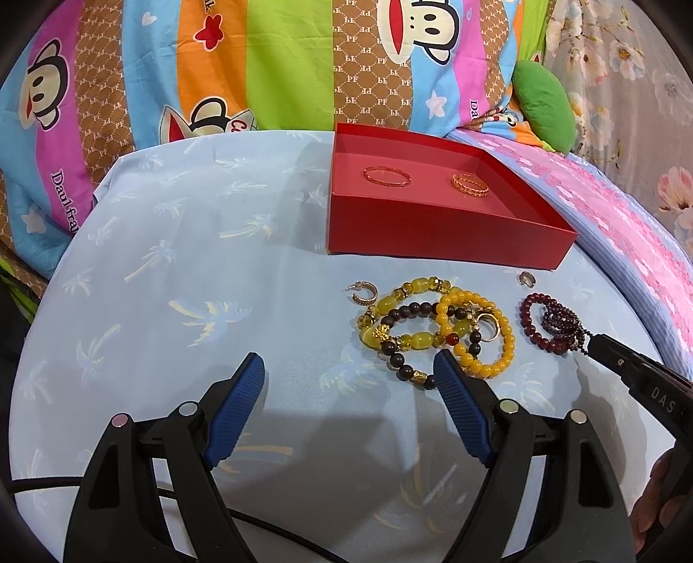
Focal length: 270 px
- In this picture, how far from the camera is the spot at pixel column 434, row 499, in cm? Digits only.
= 9.0
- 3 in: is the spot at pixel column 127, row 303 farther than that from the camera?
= yes
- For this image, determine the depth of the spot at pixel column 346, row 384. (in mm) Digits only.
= 133
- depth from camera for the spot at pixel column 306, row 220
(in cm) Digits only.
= 23.3
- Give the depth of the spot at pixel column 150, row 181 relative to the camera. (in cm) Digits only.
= 28.3
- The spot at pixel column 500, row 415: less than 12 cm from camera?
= yes
